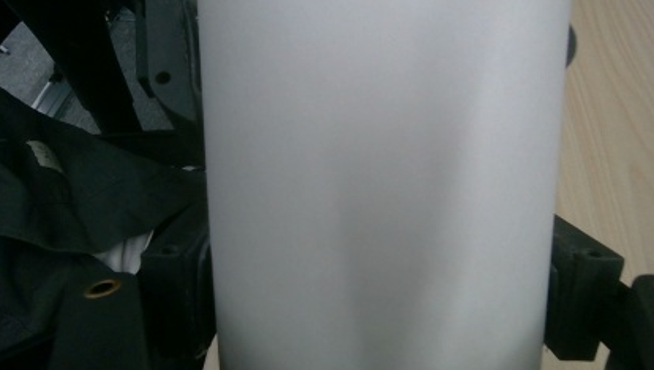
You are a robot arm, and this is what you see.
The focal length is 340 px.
Please tell me the depth of the white wall at (381, 185) as seen from the camera.

0.054 m

How far back from the lens is the spot at (231, 312)?

0.067 m

In terms of depth, which comes first from the camera: the spot at (106, 181) or the spot at (182, 309)?

the spot at (182, 309)

What distance is the spot at (409, 84) from the camera at?

0.051 m

For this image, determine the depth of the spot at (631, 301).

0.062 m

From where the camera stands, is the spot at (626, 282) or the spot at (296, 247) closer?

the spot at (296, 247)

